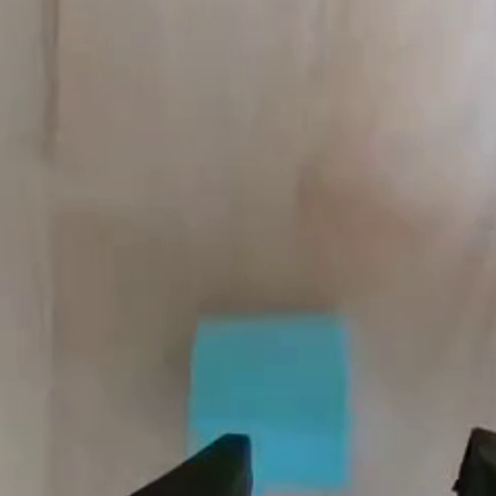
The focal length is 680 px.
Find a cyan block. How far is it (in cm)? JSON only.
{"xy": [270, 399], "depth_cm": 11.9}
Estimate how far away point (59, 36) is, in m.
0.123
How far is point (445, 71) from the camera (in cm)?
12.1
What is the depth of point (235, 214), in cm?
13.0
